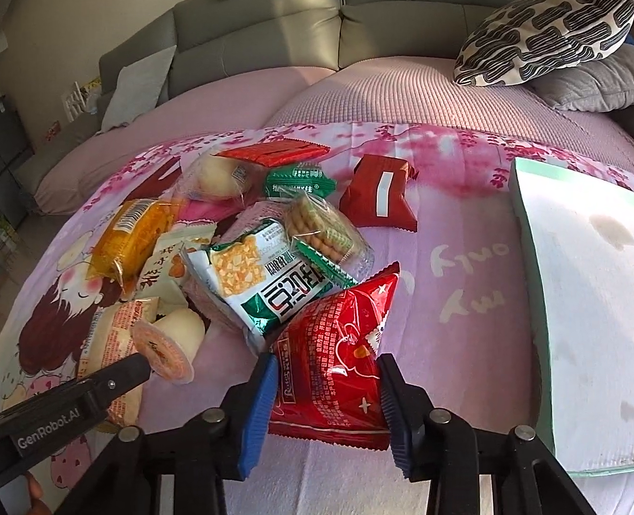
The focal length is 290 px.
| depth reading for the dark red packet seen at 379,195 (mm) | 203 |
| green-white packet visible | Yes. |
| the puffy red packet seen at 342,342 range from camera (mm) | 113 |
